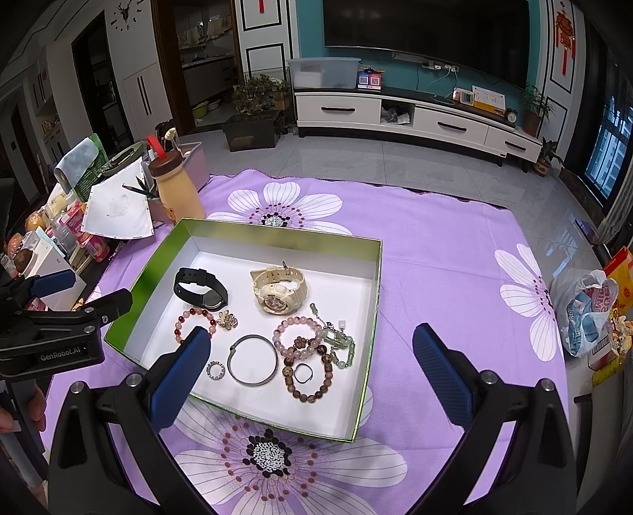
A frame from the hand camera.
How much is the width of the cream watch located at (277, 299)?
0.059 meters
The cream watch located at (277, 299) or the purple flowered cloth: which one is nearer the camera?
the cream watch
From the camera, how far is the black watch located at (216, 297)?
0.301 meters
